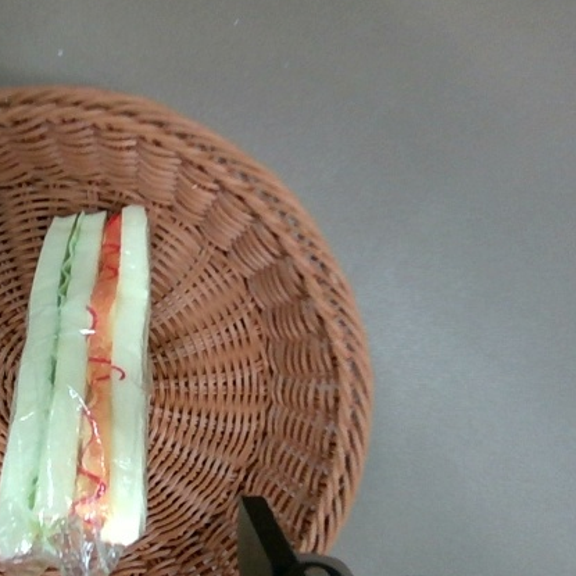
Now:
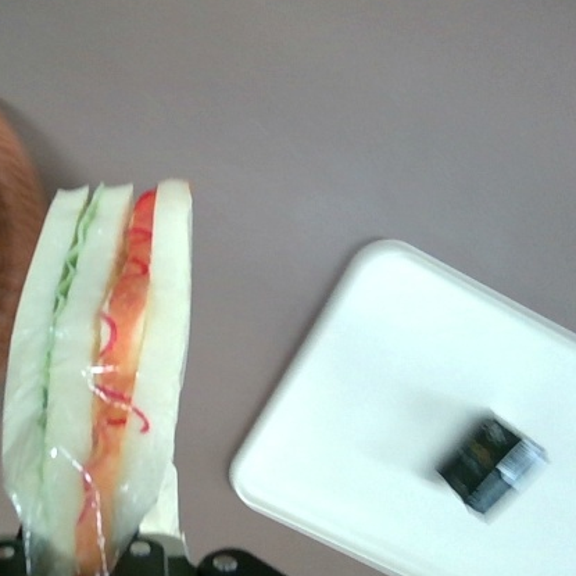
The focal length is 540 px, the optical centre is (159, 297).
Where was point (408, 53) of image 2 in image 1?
out of view
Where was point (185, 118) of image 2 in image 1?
[550, 350]
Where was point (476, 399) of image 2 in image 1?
out of view
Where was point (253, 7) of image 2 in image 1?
out of view
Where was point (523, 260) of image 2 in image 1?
out of view
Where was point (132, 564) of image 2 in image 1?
on the gripper
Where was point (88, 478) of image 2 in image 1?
moved
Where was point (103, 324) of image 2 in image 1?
moved
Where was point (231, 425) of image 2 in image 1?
out of view
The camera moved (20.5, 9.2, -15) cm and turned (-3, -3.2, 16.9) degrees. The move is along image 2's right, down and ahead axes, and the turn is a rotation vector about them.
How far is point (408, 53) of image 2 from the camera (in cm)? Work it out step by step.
Same point in image 1: out of view, so can't triangulate
Estimated depth ≈ 41.4 cm
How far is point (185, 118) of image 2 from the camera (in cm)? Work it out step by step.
Same point in image 1: (550, 350)
Lens distortion: small
Corrected for the turn = (550, 350) rotated by (3, 3.2, -16.9) degrees = (593, 198)
Parallax in x = 593 - 185 = 408 px
Pixels from centre = 593 - 159 = 434 px
Depth = (focal length * move right - pixels from centre * move ahead) / parallax = (540 * 20.5 - 434 * (-15)) / 408 = (11070 - (-6510)) / 408 = 17580 / 408 = 43.1 cm
